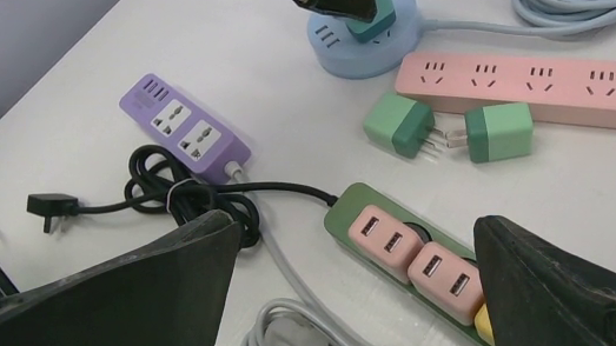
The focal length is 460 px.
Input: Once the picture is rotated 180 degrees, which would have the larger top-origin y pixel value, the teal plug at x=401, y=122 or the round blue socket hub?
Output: the round blue socket hub
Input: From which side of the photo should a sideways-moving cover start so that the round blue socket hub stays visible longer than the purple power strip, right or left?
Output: left
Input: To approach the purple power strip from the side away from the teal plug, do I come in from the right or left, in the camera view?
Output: left
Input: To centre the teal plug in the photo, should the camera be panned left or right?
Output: right
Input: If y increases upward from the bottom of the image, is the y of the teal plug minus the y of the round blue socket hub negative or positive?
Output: negative
